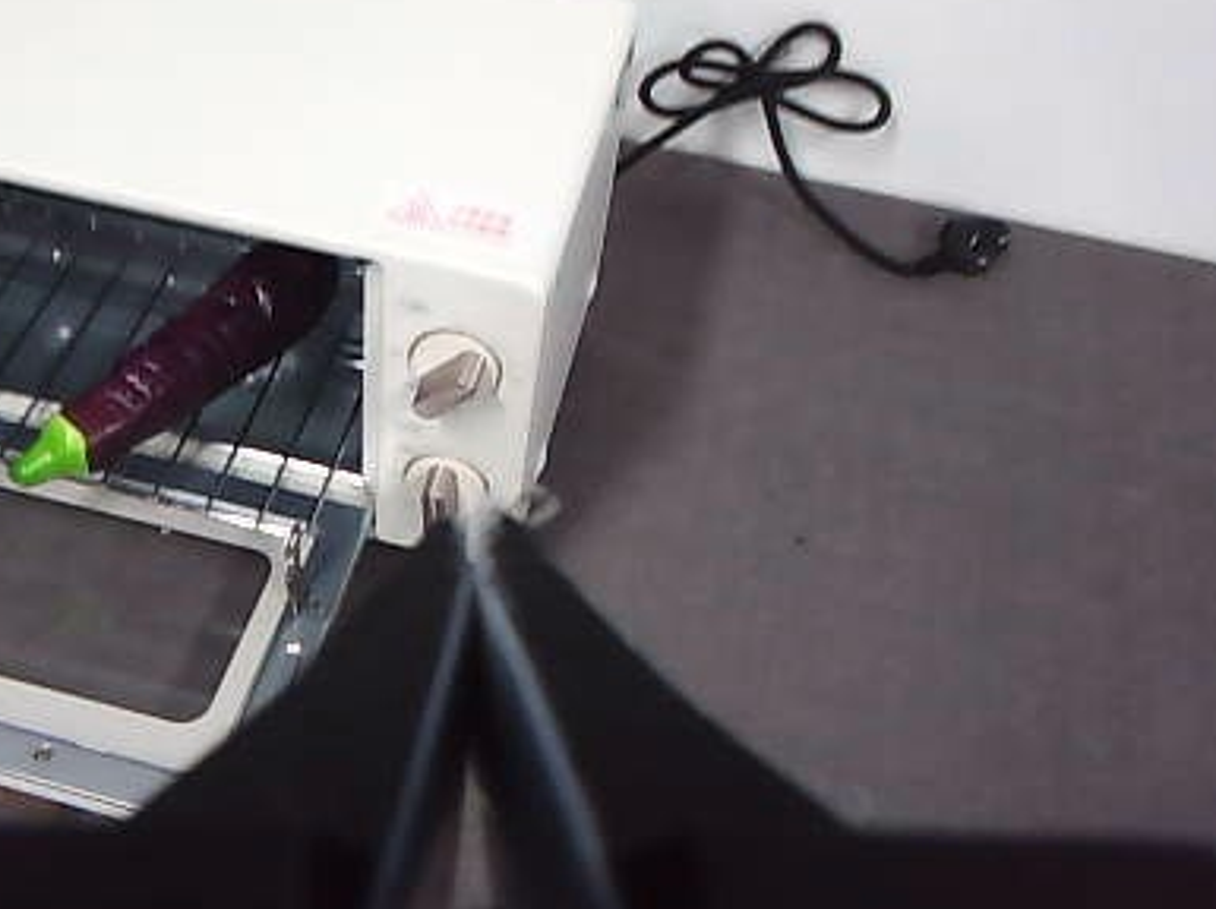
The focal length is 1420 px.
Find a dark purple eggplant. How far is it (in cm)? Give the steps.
Position in the image: (191, 355)
Edge pixels: (146, 338), (205, 408)
Apparent size = sqrt((205 - 146)^2 + (408 - 338)^2) = 92 px
Actual size ≈ 3.9 cm
Depth = focal length * actual size / apparent size = 1420 * 3.9 / 92 = 60.2 cm
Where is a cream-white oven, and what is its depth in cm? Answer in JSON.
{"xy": [203, 29], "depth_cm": 61.6}
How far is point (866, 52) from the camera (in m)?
0.842
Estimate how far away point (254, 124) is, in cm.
57.0
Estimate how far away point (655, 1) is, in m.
0.854
